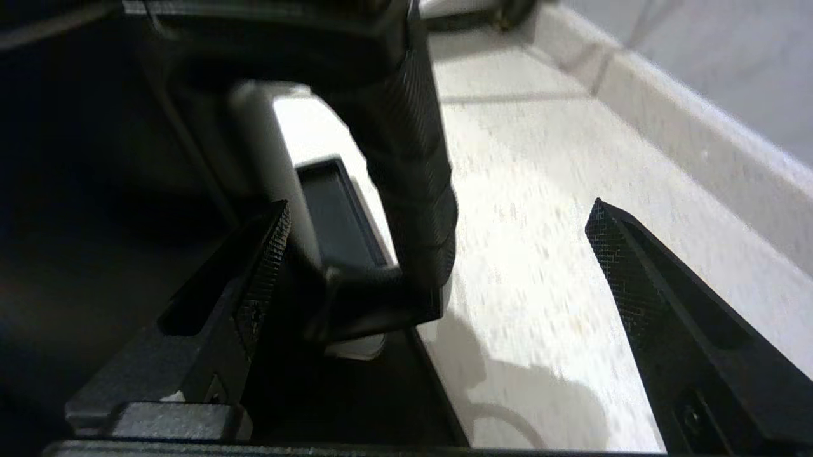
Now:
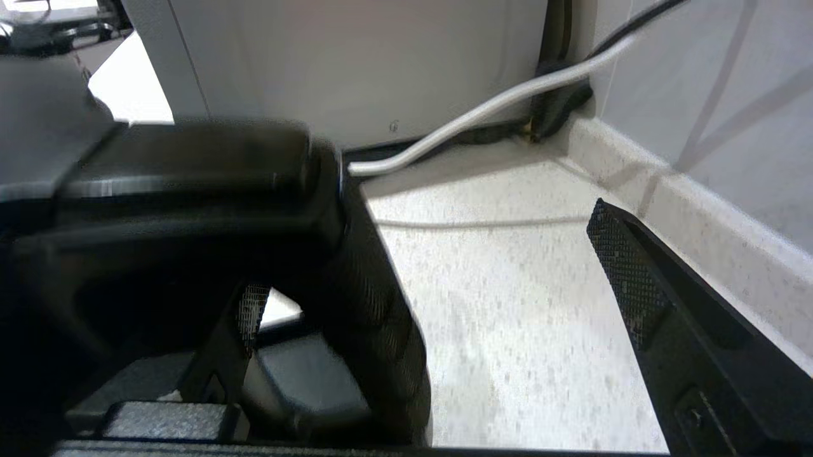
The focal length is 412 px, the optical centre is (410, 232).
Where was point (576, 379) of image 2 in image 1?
[532, 211]
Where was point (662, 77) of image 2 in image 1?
out of view
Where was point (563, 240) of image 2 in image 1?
[527, 113]
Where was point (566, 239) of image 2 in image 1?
[529, 112]
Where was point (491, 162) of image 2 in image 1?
[463, 48]
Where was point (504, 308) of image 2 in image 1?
[475, 164]
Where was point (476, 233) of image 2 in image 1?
[449, 107]
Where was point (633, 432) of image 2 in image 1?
[574, 243]
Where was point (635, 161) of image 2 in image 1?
[592, 41]
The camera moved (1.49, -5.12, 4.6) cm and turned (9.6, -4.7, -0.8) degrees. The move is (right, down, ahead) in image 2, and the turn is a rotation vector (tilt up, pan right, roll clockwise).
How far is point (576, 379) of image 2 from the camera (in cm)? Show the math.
Match in image 1: (532, 211)
Lens distortion: small
Without the rotation = (532, 211) rotated by (-9.6, 4.7, 0.8) degrees = (570, 283)
Disparity in y = 283 - 379 = -96 px
Pixels from centre = 283 - 232 = 51 px
Depth = (focal length × move down - pixels from centre × move ahead) / disparity = (412 × (-5.12) - 51 × 4.6) / (-96) = (-2109.44 - 234.6) / (-96) = -2344.04 / (-96) = 24.4 cm
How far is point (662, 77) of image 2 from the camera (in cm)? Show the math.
Match in image 1: out of view, so can't triangulate
Estimated depth ≈ 31.7 cm
